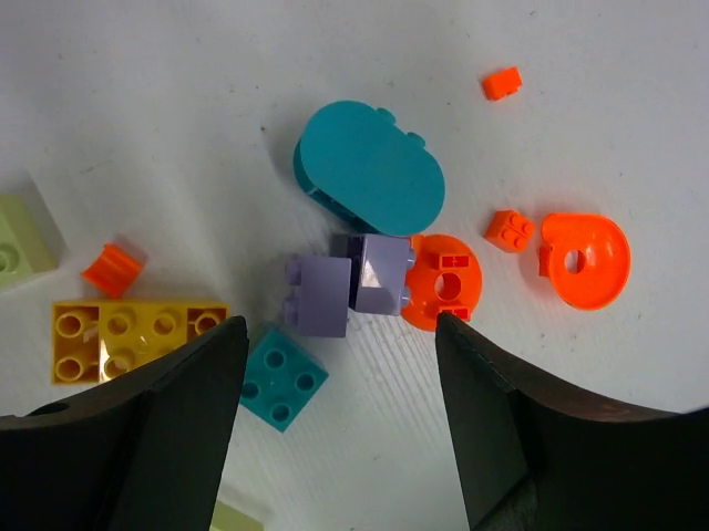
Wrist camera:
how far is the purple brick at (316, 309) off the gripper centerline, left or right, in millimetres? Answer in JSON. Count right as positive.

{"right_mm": -10}

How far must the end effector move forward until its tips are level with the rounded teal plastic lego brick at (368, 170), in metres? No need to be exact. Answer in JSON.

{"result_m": 0.06}

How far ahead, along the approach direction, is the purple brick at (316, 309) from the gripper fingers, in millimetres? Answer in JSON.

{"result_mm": 16}

